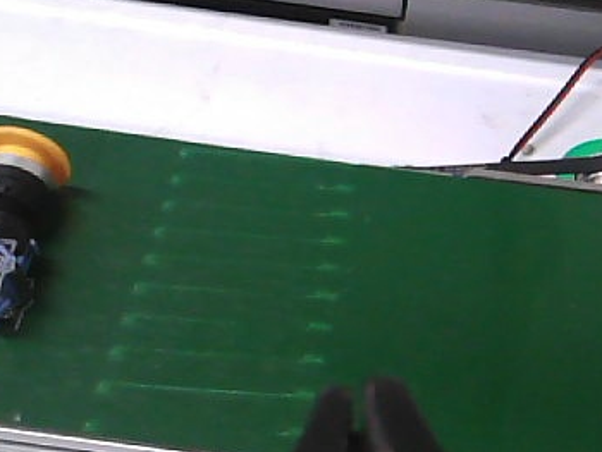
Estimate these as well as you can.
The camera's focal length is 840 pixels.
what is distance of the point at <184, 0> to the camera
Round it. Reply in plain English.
22 inches.

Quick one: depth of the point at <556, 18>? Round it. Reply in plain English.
Looks like 21 inches.

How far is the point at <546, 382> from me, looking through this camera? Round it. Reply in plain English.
Depth: 12 inches.

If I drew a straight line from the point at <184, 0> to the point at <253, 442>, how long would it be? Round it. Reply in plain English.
That's roughly 14 inches.

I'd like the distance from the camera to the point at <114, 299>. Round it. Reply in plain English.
13 inches.

